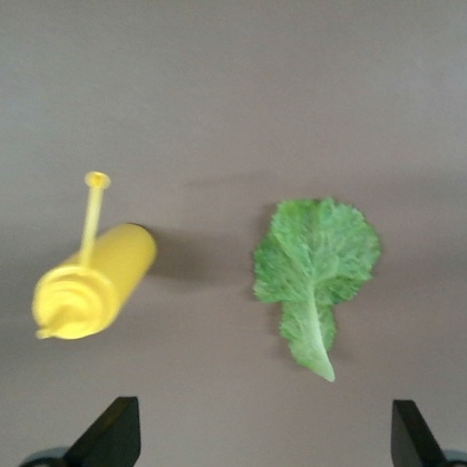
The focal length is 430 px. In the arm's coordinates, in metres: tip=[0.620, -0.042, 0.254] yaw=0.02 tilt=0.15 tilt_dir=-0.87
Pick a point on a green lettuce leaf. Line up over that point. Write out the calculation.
Green lettuce leaf: pixel (319, 251)
Spot straight below the gripper: (258, 254)
Gap right in the picture ≈ 0.055 m
Gap up in the picture ≈ 0.005 m
Picture right, in the arm's axes = (cos(yaw), sin(yaw)) = (cos(0.02), sin(0.02)) = (1.000, 0.020)
Picture up, in the arm's axes = (-sin(yaw), cos(yaw)) = (-0.020, 1.000)
Move = gap right × picture right + gap up × picture up = 0.055 × (1.000, 0.020) + 0.005 × (-0.020, 1.000) = (0.055, 0.006) m
New position = tip + move = (0.620, -0.042) + (0.055, 0.006) = (0.675, -0.036) m
Length of the move = √(0.055² + 0.006²) = 0.055 m
Lined up before the move (within 0.02 m)? 0.055 ≥ 0.02, so no
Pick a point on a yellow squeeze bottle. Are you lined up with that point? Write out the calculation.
Yellow squeeze bottle: pixel (80, 295)
Spot straight below the gripper: (258, 254)
Gap right in the picture ≈ -0.107 m
Gap up in the picture ≈ 0.014 m (measured in the arm's xy plane; from this camera angle, the point appears below the landing spot)
Picture right, in the arm's axes = (cos(yaw), sin(yaw)) = (cos(0.02), sin(0.02)) = (1.000, 0.020)
Picture up, in the arm's axes = (-sin(yaw), cos(yaw)) = (-0.020, 1.000)
Move = gap right × picture right + gap up × picture up = -0.107 × (1.000, 0.020) + 0.014 × (-0.020, 1.000) = (-0.107, 0.012) m
New position = tip + move = (0.620, -0.042) + (-0.107, 0.012) = (0.513, -0.030) m
Length of the move = √((-0.107)² + 0.012²) = 0.108 m
Lined up (within 0.02 m)? 0.108 ≥ 0.02, so no
